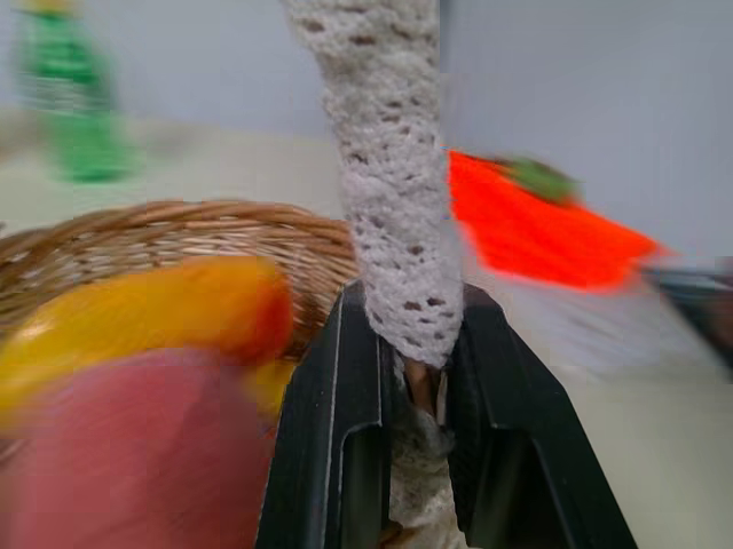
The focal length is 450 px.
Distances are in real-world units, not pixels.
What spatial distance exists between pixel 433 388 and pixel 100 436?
7.6 cm

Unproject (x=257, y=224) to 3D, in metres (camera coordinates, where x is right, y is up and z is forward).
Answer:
(-0.051, 0.024, 0.224)

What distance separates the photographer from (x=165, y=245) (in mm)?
220

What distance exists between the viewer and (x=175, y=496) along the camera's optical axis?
3.63 inches

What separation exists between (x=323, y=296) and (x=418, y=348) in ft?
0.539

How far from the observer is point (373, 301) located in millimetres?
66

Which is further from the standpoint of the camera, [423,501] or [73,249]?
[73,249]

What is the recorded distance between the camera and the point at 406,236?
0.062 m

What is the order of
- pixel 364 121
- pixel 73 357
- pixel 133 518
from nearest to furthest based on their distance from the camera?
pixel 364 121
pixel 133 518
pixel 73 357

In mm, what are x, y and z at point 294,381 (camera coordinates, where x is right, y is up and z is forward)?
(-9, -15, 61)

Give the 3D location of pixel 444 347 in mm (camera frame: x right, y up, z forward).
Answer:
(12, -11, 66)

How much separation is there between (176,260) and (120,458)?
13.7 cm

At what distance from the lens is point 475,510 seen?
0.063m

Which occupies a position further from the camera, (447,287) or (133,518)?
(133,518)

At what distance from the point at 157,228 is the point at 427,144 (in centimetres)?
19.0

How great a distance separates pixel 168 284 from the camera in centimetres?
16.7

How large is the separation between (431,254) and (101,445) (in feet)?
0.274

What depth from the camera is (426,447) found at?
71 mm

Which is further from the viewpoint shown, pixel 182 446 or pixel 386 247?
pixel 182 446

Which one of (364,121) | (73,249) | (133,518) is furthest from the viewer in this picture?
(73,249)

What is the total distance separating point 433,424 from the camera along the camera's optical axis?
6.8 cm

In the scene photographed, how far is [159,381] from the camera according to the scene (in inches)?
4.40

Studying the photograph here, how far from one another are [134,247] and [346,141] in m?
0.189
